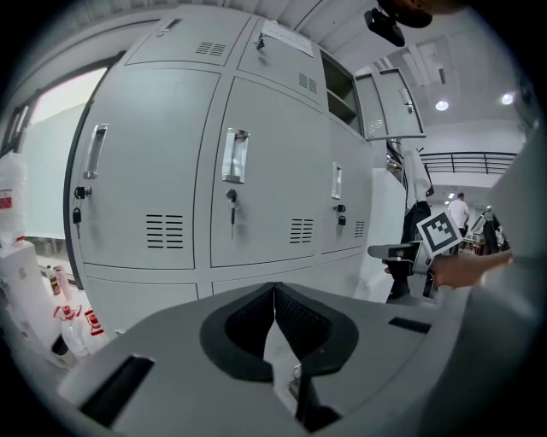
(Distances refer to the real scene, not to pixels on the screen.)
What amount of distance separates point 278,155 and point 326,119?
0.228 meters

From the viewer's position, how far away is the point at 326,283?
0.390 meters

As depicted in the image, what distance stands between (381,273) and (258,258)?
0.504 m

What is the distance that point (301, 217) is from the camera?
309 mm

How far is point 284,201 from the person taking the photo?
0.283m

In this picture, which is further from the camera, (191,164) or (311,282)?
(311,282)

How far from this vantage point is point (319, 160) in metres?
0.317

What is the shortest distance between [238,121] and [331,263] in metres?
0.459

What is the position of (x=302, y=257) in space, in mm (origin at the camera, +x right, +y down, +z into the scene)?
(78, 99, 326)

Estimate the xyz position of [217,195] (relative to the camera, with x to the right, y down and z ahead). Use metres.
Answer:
(-0.100, -0.044, 0.222)

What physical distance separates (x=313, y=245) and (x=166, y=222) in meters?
0.338

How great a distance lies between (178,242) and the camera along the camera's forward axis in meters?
0.199

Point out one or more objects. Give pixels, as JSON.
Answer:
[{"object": "open top locker", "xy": [339, 86]}]

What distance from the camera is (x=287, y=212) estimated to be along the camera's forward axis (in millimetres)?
290

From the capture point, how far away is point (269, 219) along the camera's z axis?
0.894 feet

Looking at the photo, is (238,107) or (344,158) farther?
(344,158)

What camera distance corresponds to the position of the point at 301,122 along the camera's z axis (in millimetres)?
280

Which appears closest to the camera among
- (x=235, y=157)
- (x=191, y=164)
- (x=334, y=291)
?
(x=191, y=164)
